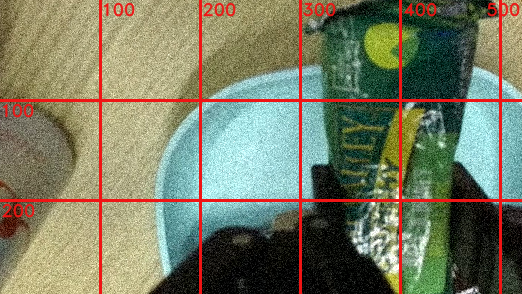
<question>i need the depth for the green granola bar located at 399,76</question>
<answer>139 mm</answer>
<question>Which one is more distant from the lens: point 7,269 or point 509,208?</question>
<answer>point 7,269</answer>
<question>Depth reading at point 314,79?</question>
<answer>245 mm</answer>
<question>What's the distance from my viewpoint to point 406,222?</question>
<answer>153 mm</answer>
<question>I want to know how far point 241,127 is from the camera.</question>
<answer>256 mm</answer>
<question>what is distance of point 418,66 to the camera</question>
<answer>138 mm</answer>
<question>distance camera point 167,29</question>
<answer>238 mm</answer>
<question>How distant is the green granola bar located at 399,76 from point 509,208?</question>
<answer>44 mm</answer>
